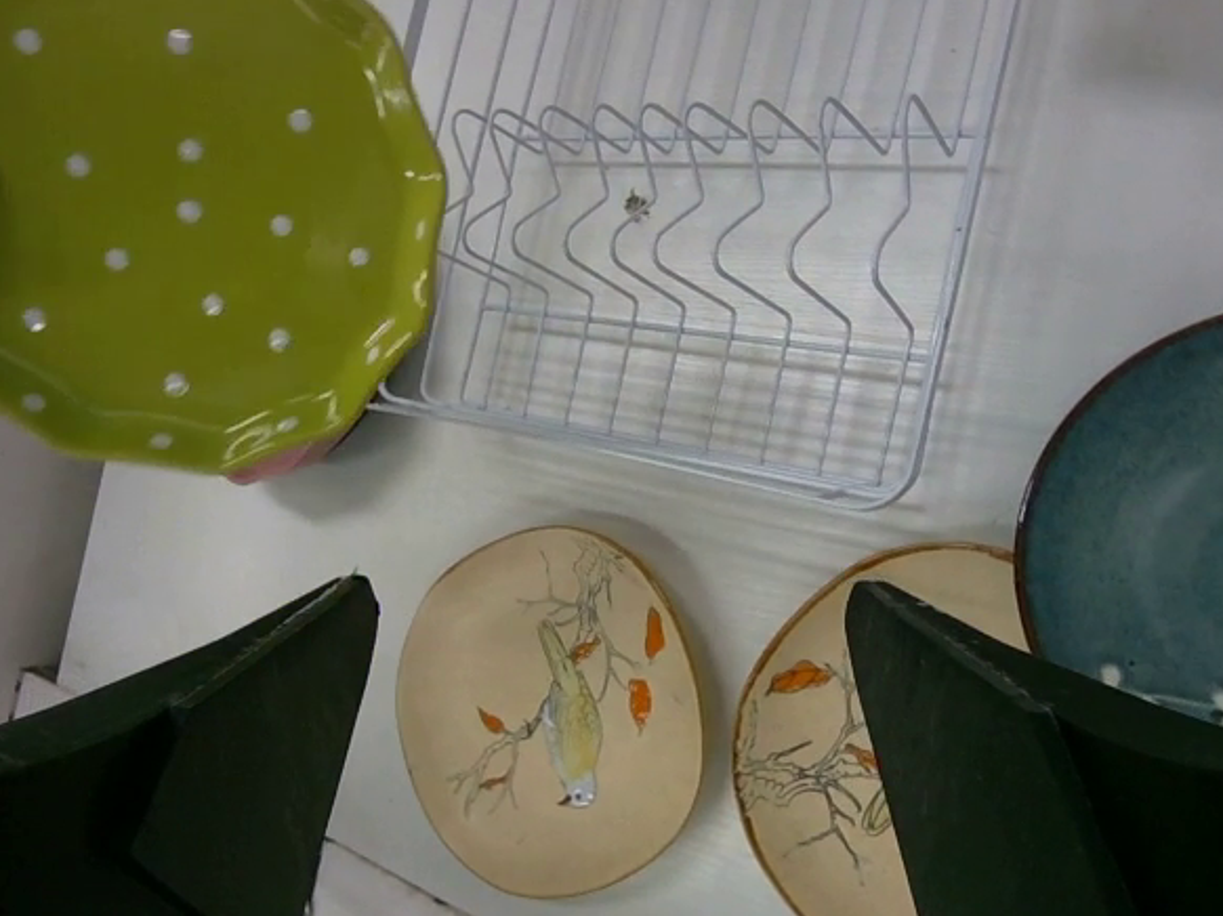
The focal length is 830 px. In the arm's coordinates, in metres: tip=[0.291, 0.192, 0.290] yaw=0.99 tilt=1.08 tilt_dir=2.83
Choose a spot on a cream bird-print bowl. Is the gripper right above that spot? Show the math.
Cream bird-print bowl: at (551, 704)
Where the gripper would land: (881, 606)
Offset right in the picture ≈ -0.185 m
Offset up in the picture ≈ -0.055 m
Picture right, in the arm's axes = (cos(yaw), sin(yaw)) = (cos(0.99), sin(0.99)) = (0.549, 0.836)
Picture up, in the arm's axes = (-sin(yaw), cos(yaw)) = (-0.836, 0.549)
Move = offset right · picture right + offset up · picture up = -0.185 · (0.549, 0.836) + (-0.055) · (-0.836, 0.549) = (-0.056, -0.185) m
New position = tip + move = (0.291, 0.192) + (-0.056, -0.185) = (0.235, 0.007) m
Distance to move = √((-0.056)² + (-0.185)²) = 0.193 m
Lined up (within 0.02 m)? 0.193 ≥ 0.02, so no
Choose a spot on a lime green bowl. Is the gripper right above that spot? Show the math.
Lime green bowl: at (190, 263)
Where the gripper would land: (881, 606)
Offset right in the picture ≈ -0.189 m
Offset up in the picture ≈ 0.120 m
Picture right, in the arm's axes = (cos(yaw), sin(yaw)) = (cos(0.99), sin(0.99)) = (0.549, 0.836)
Picture up, in the arm's axes = (-sin(yaw), cos(yaw)) = (-0.836, 0.549)
Move = offset right · picture right + offset up · picture up = -0.189 · (0.549, 0.836) + 0.120 · (-0.836, 0.549) = (-0.204, -0.092) m
New position = tip + move = (0.291, 0.192) + (-0.204, -0.092) = (0.087, 0.100) m
Distance to move = √((-0.204)² + (-0.092)²) = 0.224 m
Lined up (within 0.02 m)? 0.224 ≥ 0.02, so no
